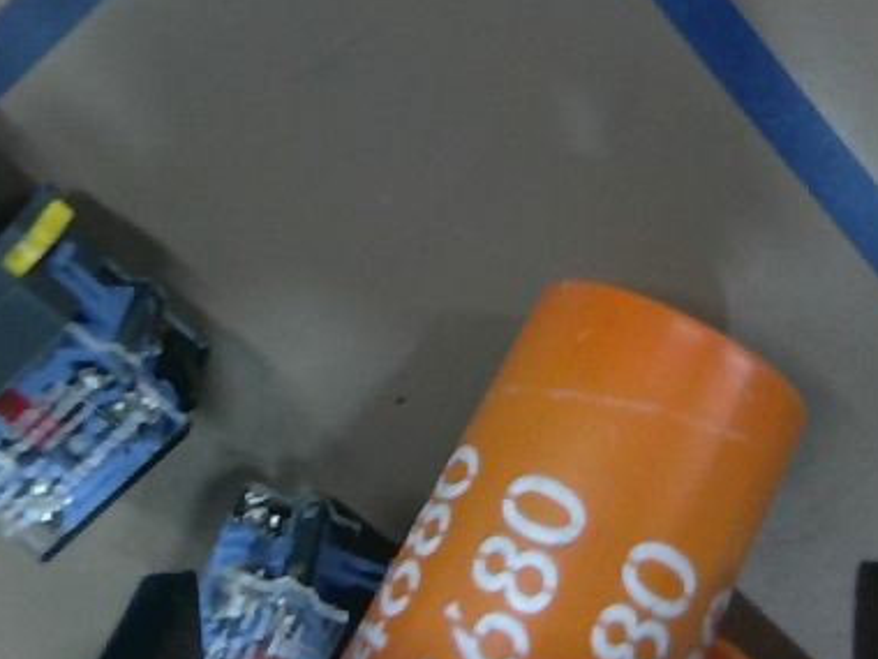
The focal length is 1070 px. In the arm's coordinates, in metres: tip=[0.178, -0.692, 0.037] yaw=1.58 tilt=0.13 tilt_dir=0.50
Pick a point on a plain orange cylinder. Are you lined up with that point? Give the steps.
Plain orange cylinder: pixel (546, 613)
Where the gripper would land: (519, 592)
Gap right in the picture ≈ 0.001 m
Gap up in the picture ≈ 0.008 m
Picture right, in the arm's axes = (cos(yaw), sin(yaw)) = (cos(1.58), sin(1.58)) = (-0.009, 1.000)
Picture up, in the arm's axes = (-sin(yaw), cos(yaw)) = (-1.000, -0.009)
Move = gap right × picture right + gap up × picture up = 0.001 × (-0.009, 1.000) + 0.008 × (-1.000, -0.009) = (-0.008, 0.001) m
Target = tip + move = (0.178, -0.692) + (-0.008, 0.001) = (0.170, -0.691) m
Distance to move = √((-0.008)² + 0.001²) = 0.008 m
Lined up (within 0.02 m)? 0.008 < 0.02, so yes
